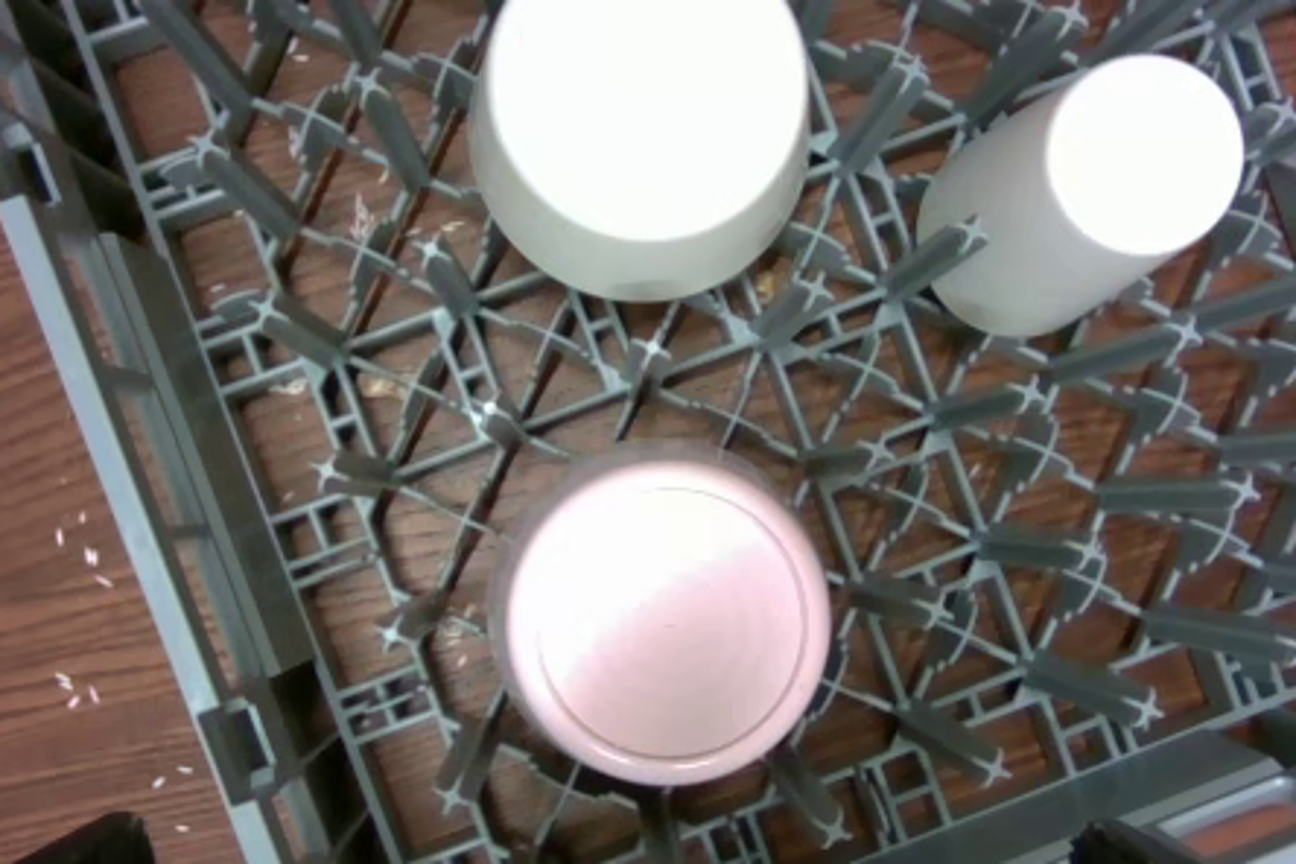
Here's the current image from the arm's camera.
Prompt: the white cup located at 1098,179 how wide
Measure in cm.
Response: 5.8

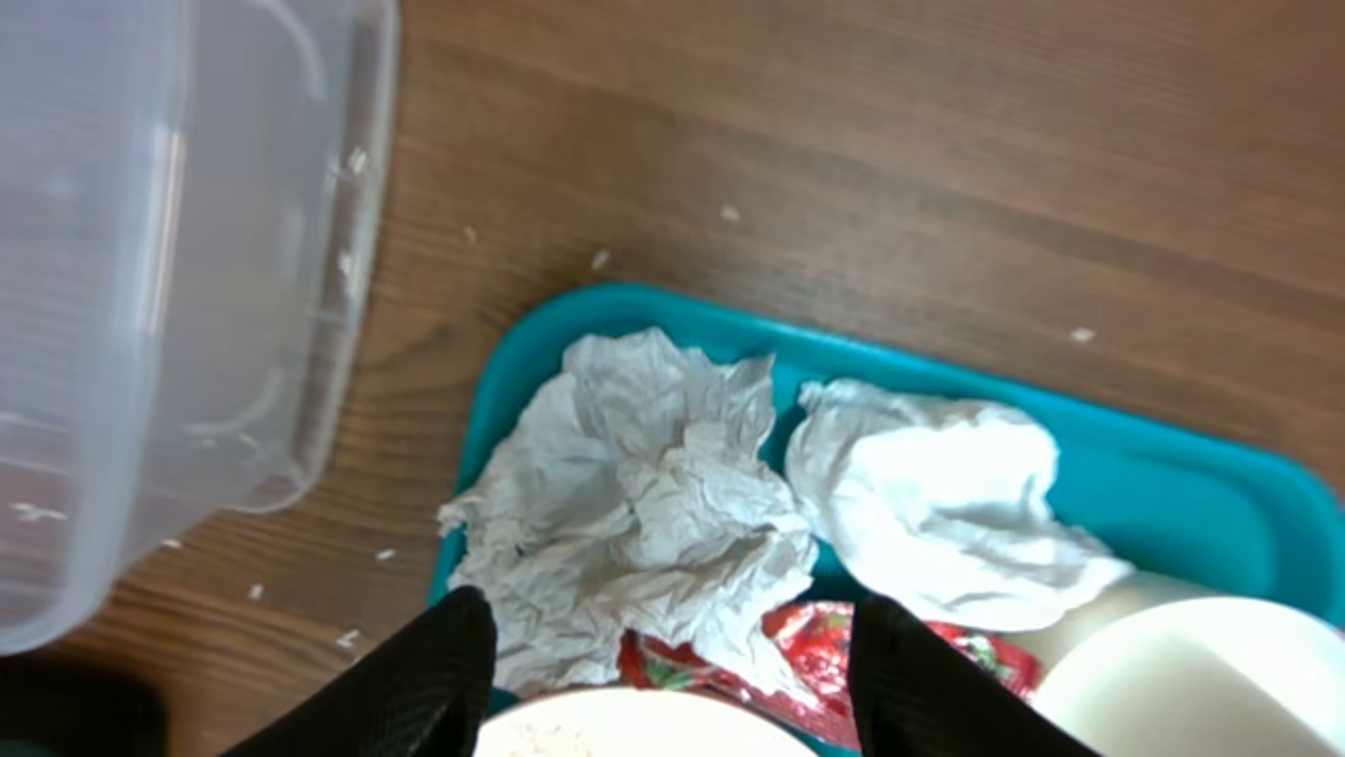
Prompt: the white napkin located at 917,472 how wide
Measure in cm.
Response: 6.6

